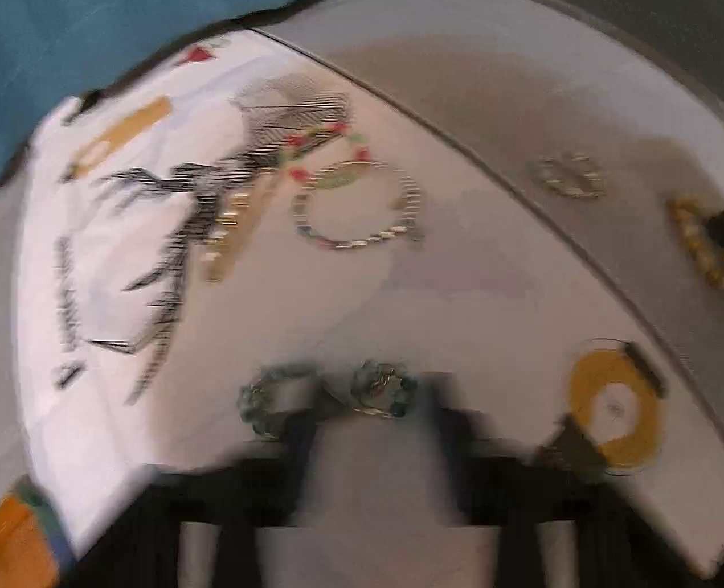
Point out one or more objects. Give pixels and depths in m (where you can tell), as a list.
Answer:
- white cloth (94, 270): 0.170 m
- green bracelet (382, 386)

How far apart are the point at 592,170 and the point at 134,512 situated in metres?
0.26

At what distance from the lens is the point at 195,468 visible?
0.12 metres

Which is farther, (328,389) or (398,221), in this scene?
(398,221)

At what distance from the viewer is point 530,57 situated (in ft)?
0.79

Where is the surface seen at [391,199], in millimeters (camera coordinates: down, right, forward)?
(-47, 14, 169)

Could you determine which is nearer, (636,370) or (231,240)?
(636,370)

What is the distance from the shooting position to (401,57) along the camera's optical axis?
0.24m

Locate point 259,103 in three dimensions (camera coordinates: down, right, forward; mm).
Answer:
(-141, -77, 226)

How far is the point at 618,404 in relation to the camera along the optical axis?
0.11 meters

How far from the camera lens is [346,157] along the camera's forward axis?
0.611 feet

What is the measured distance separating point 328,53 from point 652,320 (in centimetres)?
31.2

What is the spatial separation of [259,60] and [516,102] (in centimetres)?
23.0

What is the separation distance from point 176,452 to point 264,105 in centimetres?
22.7

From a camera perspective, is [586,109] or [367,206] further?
[586,109]

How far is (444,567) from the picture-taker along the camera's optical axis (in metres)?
0.10

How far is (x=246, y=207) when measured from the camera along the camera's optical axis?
176 millimetres

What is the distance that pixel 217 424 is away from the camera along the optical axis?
0.13m
